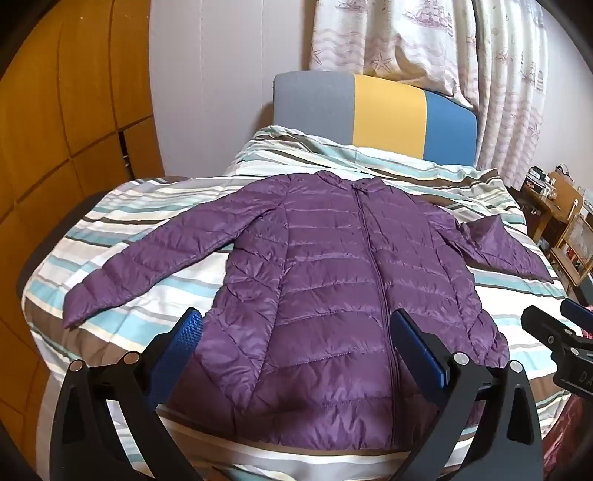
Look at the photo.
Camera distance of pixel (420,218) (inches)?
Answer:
roughly 18.8 in
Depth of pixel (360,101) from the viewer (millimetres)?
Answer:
roughly 888 mm
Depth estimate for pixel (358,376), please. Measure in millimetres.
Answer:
roughly 206 mm
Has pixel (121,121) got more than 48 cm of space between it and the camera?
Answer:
yes
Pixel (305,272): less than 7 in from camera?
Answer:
no
